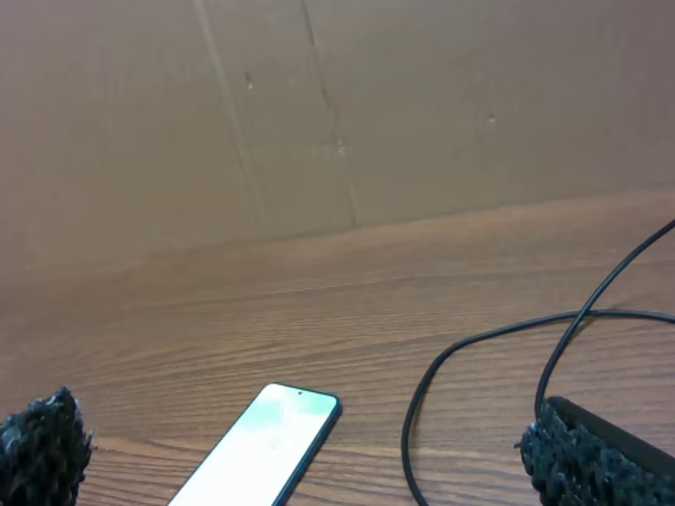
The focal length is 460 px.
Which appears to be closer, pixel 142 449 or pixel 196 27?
pixel 142 449

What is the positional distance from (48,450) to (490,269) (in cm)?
44.8

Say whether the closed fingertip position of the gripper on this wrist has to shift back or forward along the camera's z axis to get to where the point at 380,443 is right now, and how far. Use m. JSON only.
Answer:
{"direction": "forward", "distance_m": 0.220}

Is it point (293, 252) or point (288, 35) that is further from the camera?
point (293, 252)

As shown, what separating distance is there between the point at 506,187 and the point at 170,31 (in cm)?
48.6

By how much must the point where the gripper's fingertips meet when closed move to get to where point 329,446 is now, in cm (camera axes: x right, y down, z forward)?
(-0.1, 10.2, 22.7)

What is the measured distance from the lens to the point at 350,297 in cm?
49.4

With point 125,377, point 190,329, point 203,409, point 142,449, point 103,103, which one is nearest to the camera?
point 142,449

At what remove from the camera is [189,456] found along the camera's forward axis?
345 mm

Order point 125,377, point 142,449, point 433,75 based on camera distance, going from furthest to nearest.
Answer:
point 433,75
point 125,377
point 142,449

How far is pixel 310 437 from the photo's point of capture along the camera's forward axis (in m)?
0.32

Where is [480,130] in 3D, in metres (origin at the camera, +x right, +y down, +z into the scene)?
(0.174, -0.151, 0.566)

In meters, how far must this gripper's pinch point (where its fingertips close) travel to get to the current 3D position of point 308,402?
0.27

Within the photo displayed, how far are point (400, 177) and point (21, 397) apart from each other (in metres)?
0.52

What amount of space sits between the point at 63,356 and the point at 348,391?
37.5cm

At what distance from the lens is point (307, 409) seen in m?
0.35

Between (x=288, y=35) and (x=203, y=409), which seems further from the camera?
(x=288, y=35)

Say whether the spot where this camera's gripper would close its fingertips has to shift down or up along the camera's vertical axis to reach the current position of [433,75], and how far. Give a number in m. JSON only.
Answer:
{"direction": "up", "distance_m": 0.248}

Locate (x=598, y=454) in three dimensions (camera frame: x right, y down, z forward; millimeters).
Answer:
(43, 34, 77)

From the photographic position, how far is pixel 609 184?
56.1cm

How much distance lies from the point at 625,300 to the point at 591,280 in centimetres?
3.8

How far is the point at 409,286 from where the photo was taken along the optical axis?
0.48m

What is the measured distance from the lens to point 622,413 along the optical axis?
0.29 metres

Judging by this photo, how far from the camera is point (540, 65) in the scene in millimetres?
521

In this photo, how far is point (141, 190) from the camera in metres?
0.71

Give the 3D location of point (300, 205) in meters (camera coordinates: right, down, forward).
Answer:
(-0.055, -0.069, 0.666)

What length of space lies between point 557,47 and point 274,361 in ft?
1.49
